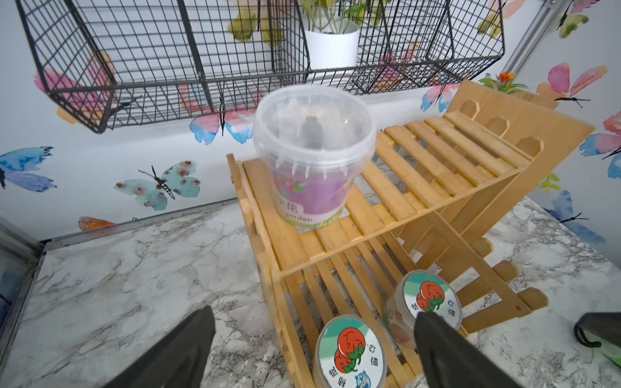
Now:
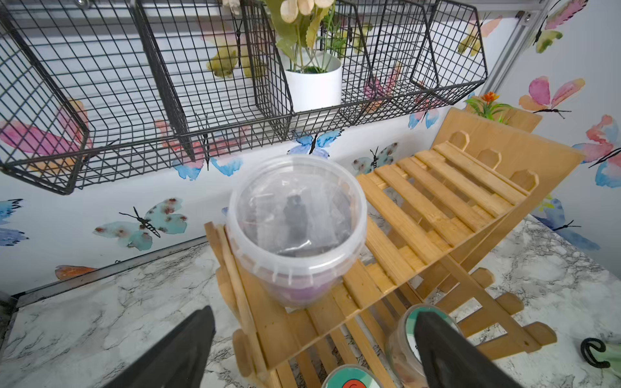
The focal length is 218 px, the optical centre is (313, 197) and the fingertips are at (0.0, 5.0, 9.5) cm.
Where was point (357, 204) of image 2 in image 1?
[368, 124]
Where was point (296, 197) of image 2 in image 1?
[313, 118]
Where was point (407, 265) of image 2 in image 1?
[409, 206]
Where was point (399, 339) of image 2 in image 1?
[397, 300]
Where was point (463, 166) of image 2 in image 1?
[471, 132]
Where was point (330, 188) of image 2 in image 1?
[344, 113]
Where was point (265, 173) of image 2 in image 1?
[285, 99]
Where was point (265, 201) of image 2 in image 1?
[286, 119]
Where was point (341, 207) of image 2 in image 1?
[353, 126]
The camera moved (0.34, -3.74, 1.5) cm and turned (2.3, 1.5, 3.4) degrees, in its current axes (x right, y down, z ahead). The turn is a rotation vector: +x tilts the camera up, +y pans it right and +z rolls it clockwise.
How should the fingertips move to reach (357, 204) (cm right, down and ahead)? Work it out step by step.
Same point in image 1: (368, 124)
Lens distortion: small, but non-square pixels can throw off triangulation
Depth ≈ 10.6 cm
Right of the camera = (x - centre x) * depth / focal length = (357 - 313) * 10.6 / 218 = 2.1 cm
Down from the camera = (y - centre y) * depth / focal length = (204 - 197) * 10.6 / 218 = 0.3 cm
From the fingertips = (right, down, depth) - fingertips = (2.1, 0.3, 10.6) - (0.0, 5.0, 9.5) = (2.1, -4.7, 1.1) cm
Between the fingers? no
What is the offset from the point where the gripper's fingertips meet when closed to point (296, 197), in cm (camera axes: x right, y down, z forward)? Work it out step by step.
Same point in image 1: (313, 118)
Lens distortion: small, but non-square pixels can throw off triangulation
Depth ≈ 10.9 cm
Right of the camera = (x - centre x) * depth / focal length = (296 - 313) * 10.9 / 218 = -0.9 cm
Down from the camera = (y - centre y) * depth / focal length = (197 - 197) * 10.9 / 218 = 0.0 cm
From the fingertips = (right, down, depth) - fingertips = (-0.9, 0.0, 10.9) - (0.0, 5.0, 9.5) = (-0.9, -5.0, 1.4) cm
Between the fingers? no
